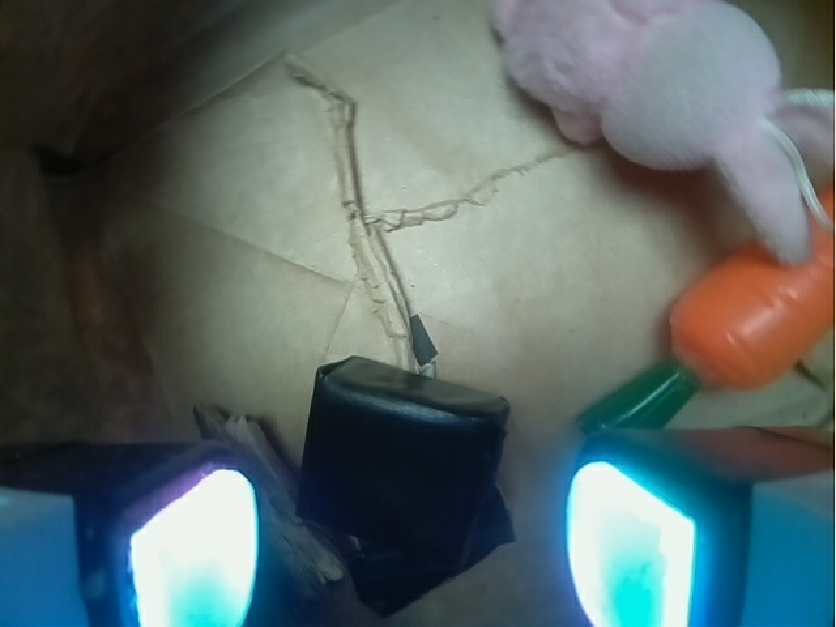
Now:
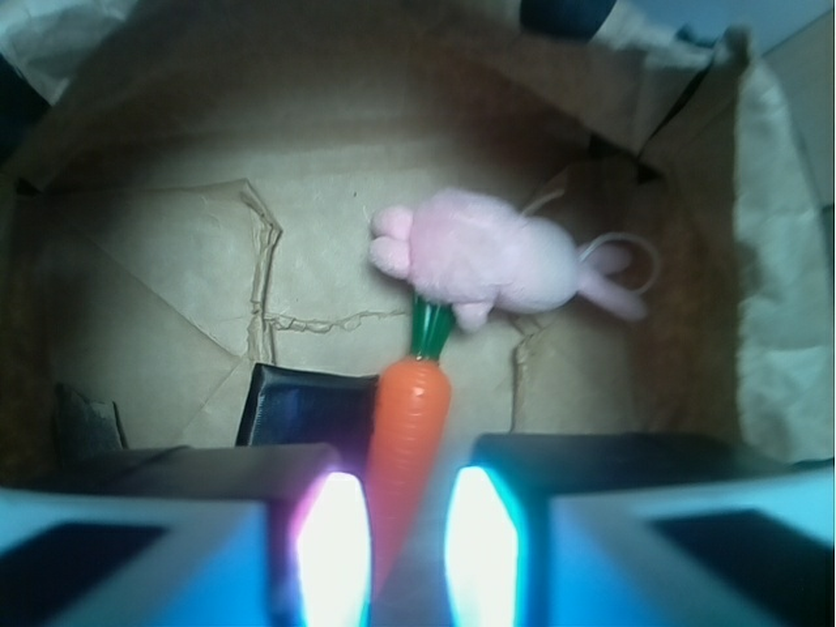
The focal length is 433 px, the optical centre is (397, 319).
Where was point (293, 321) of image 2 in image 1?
[404, 215]
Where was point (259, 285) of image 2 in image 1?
[346, 180]
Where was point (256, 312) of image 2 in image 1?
[353, 216]
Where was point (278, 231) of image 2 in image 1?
[350, 104]
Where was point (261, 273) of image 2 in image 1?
[346, 167]
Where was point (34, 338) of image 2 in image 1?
[124, 331]
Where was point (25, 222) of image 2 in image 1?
[73, 203]
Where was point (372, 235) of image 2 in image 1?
[477, 61]
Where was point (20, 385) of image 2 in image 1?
[124, 388]
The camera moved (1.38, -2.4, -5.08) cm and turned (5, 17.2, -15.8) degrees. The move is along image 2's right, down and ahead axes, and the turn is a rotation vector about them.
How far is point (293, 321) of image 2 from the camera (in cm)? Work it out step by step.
Same point in image 1: (404, 215)
Lens distortion: small
Corrected for the turn = (404, 215) rotated by (-5, -17.2, 15.8) degrees = (297, 239)
Shift in y = 239 − 321 = -82 px
Pixels from centre = 239 − 319 = -80 px
Depth = (focal length × move down − pixels from centre × move ahead) ÷ shift = (433 × (-2.4) − (-80) × (-5.08)) ÷ (-82) = (-1039.2 − 406.4) ÷ (-82) = -1445.6 ÷ (-82) = 17.6 cm
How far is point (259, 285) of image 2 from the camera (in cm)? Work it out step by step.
Same point in image 1: (346, 180)
Lens distortion: small
Corrected for the turn = (346, 180) rotated by (-5, -17.2, 15.8) degrees = (248, 185)
Shift in y = 185 − 285 = -100 px
Pixels from centre = 185 − 319 = -134 px
Depth = (focal length × move down − pixels from centre × move ahead) ÷ shift = (433 × (-2.4) − (-134) × (-5.08)) ÷ (-100) = (-1039.2 − 680.72) ÷ (-100) = -1719.92 ÷ (-100) = 17.2 cm
